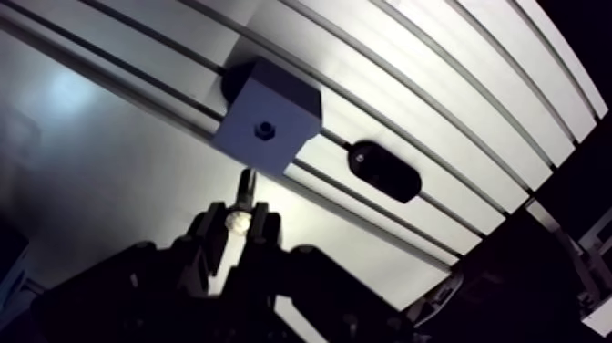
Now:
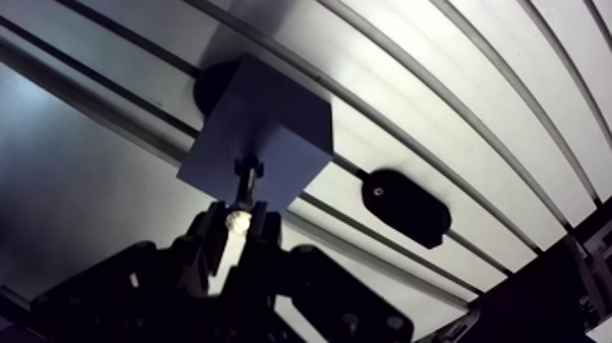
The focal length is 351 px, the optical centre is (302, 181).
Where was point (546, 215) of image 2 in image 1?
[507, 180]
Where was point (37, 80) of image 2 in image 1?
[92, 78]
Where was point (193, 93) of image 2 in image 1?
[220, 87]
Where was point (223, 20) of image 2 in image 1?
[242, 33]
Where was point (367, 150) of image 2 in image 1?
[349, 126]
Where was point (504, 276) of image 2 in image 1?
[479, 239]
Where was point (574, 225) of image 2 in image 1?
[534, 189]
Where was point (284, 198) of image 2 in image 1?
[289, 154]
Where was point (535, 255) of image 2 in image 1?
[503, 218]
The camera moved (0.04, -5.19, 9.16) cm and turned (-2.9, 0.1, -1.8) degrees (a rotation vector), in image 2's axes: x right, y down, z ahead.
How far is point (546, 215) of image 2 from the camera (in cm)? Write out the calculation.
Match in image 1: (507, 180)
Lens distortion: too large to triangulate
Estimated depth ≈ 32.1 cm
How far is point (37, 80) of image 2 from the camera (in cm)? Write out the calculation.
Match in image 1: (92, 78)
Lens distortion: too large to triangulate
Estimated depth ≈ 23.9 cm
